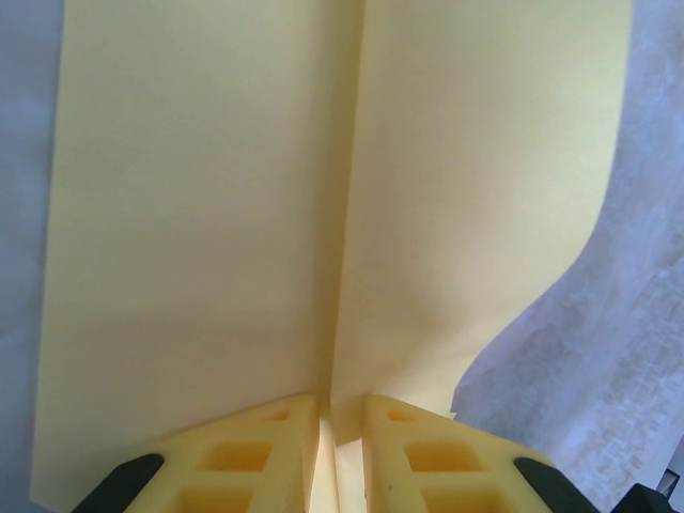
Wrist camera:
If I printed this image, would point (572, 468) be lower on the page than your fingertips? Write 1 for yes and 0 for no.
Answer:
1
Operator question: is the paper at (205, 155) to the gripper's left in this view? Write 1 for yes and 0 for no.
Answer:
1
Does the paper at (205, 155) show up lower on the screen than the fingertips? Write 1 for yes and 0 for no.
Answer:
0
